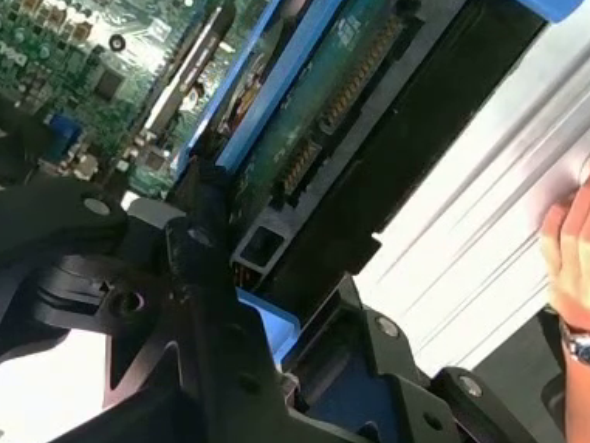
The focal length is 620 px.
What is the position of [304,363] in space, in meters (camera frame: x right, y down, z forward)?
(0.002, 0.030, 0.129)

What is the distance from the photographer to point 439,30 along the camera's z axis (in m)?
0.108

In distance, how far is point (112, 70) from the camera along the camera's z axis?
42.1 centimetres

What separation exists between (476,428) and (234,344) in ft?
0.172

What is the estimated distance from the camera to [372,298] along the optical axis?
544 millimetres

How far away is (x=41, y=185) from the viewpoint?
0.104m

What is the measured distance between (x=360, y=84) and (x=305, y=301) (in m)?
0.046

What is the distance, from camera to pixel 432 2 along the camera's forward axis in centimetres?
10.7

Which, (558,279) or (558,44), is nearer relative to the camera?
(558,44)

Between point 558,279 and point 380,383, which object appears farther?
point 558,279

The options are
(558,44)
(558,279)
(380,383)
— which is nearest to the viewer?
(380,383)

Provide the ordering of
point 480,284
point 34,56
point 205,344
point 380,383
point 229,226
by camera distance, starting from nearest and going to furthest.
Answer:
point 205,344
point 380,383
point 229,226
point 34,56
point 480,284

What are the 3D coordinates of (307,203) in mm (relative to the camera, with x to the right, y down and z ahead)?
(2, -3, 121)

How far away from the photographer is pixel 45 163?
16.25 inches

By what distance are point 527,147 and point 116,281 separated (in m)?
0.441

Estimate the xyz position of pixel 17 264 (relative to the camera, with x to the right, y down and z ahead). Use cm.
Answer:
(-4.1, 0.6, 8.7)

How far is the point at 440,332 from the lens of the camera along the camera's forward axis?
1.861 ft

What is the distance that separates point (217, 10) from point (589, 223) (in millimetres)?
299

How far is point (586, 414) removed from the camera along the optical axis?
60.4 cm

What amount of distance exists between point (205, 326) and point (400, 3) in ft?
0.209

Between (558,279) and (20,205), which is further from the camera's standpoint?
(558,279)

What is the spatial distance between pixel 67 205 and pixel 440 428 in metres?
0.070

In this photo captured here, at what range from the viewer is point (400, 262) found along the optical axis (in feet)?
1.742
